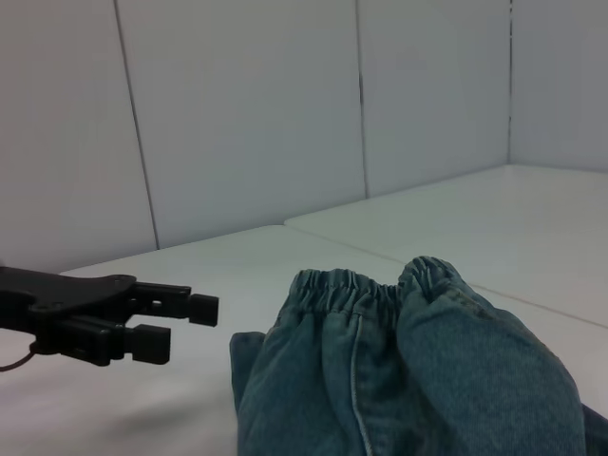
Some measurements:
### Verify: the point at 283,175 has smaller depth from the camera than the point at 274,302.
No.

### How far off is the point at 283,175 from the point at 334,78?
About 18.1 cm.

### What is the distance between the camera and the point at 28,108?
About 74.0 cm.

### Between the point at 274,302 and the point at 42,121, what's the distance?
About 40.5 cm.

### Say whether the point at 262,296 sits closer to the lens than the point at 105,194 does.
Yes.

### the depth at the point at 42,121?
About 75.1 cm.

